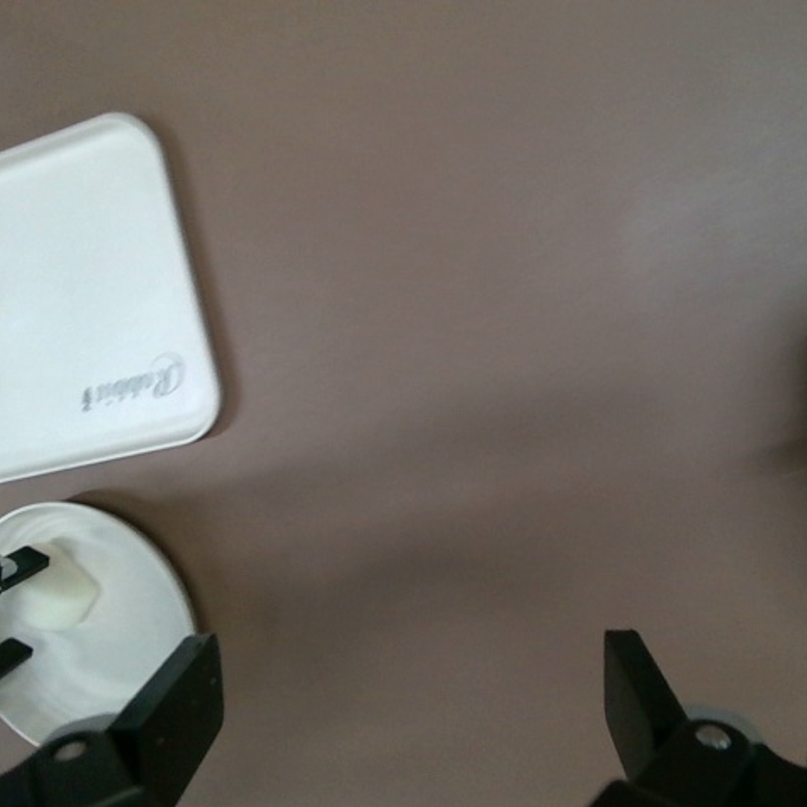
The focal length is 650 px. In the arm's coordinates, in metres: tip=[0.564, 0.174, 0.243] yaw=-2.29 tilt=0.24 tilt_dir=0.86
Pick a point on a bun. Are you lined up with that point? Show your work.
Bun: pixel (64, 590)
Spot straight below the gripper: (528, 459)
Offset right in the picture ≈ -0.326 m
Offset up in the picture ≈ -0.101 m
Picture right, in the arm's axes = (cos(yaw), sin(yaw)) = (cos(-2.29), sin(-2.29)) = (-0.659, -0.752)
Picture up, in the arm's axes = (-sin(yaw), cos(yaw)) = (0.752, -0.659)
Move = offset right · picture right + offset up · picture up = -0.326 · (-0.659, -0.752) + (-0.101) · (0.752, -0.659) = (0.139, 0.312) m
Goal = tip + move = (0.564, 0.174) + (0.139, 0.312) = (0.703, 0.486) m
Length of the move = √(0.139² + 0.312²) = 0.342 m
Lined up (within 0.02 m)? 0.342 ≥ 0.02, so no
